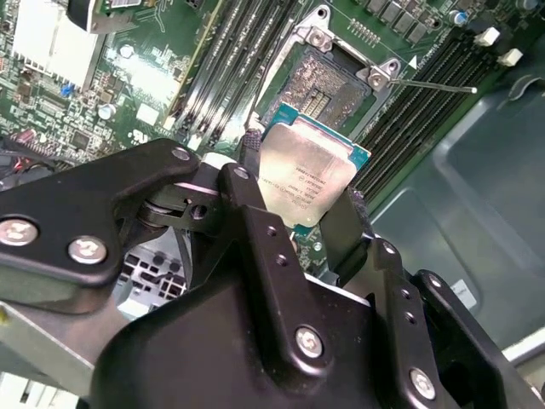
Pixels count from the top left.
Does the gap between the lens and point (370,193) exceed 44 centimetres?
no

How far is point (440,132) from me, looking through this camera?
23.5 centimetres

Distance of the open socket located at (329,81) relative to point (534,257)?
14.8 centimetres

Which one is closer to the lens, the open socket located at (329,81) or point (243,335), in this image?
point (243,335)

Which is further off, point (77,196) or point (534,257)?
point (534,257)

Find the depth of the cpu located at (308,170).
14.4 centimetres

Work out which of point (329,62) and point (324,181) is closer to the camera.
point (324,181)

